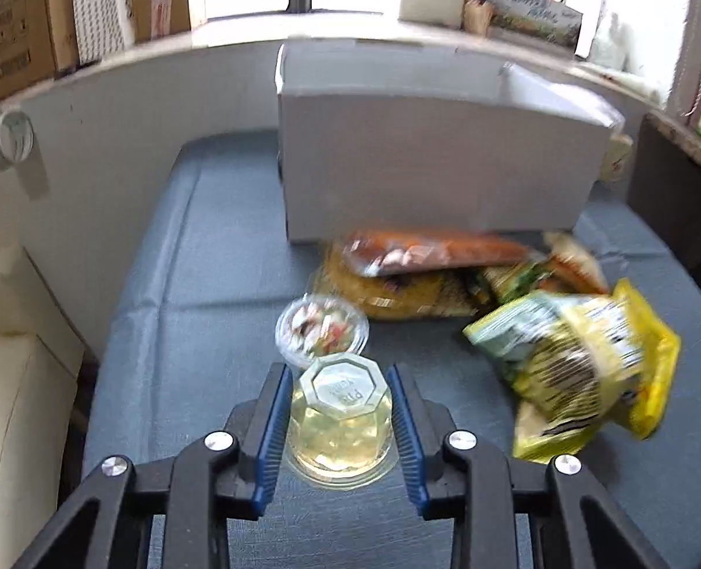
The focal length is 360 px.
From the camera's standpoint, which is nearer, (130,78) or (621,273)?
(621,273)

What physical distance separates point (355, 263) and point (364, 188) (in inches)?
3.17

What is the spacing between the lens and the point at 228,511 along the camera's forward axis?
64mm

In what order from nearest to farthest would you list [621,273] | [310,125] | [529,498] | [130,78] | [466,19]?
[529,498], [310,125], [621,273], [130,78], [466,19]

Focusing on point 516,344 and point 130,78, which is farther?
point 130,78

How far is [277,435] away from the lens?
0.286 ft

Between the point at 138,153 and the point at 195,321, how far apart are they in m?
0.352

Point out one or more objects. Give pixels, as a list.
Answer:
- clear jelly cup (342, 422)

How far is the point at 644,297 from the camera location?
251 millimetres

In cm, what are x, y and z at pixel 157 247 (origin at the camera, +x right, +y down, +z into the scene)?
(-16.0, -3.1, 26.6)

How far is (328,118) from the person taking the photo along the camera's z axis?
0.207 meters

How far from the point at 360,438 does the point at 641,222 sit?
0.469 m

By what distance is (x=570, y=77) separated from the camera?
429mm

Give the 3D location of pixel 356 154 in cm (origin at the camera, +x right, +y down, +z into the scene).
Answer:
(0.5, -8.8, 23.0)

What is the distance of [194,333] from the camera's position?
0.691 feet

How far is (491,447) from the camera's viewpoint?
0.243 feet

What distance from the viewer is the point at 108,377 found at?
0.181 meters

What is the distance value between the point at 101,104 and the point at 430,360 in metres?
0.499
